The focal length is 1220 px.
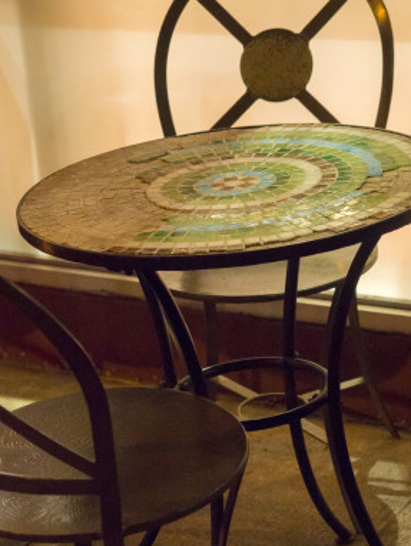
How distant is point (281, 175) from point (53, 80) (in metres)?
1.51

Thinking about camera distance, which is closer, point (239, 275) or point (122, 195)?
point (122, 195)

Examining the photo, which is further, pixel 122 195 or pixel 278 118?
pixel 278 118

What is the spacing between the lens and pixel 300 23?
3.05 meters

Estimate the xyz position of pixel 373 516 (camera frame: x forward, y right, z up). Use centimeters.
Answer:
(262, 36, -53)

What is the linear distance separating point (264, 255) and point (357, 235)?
0.16 meters

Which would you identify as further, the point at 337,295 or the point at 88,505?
the point at 337,295

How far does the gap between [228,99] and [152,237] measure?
139 centimetres

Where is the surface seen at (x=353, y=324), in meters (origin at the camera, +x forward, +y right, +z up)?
(2.91, 0.35, -0.12)

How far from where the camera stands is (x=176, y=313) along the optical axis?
2.16 metres

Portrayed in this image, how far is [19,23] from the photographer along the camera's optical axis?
11.4 feet

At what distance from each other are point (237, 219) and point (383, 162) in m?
0.35

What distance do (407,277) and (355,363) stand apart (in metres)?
0.25

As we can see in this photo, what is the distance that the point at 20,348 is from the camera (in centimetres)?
365

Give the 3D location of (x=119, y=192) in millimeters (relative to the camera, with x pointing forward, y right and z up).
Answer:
(2136, -150, 140)

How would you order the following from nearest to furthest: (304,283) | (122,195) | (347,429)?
(122,195)
(304,283)
(347,429)

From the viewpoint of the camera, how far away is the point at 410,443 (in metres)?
2.95

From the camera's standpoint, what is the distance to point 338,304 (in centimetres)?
217

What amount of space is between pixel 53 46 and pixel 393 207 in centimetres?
178

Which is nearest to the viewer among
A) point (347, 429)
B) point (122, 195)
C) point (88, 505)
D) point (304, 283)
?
point (88, 505)

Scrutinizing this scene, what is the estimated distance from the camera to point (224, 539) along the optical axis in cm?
190

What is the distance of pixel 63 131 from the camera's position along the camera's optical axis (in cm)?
350

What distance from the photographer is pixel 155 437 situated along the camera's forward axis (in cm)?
189
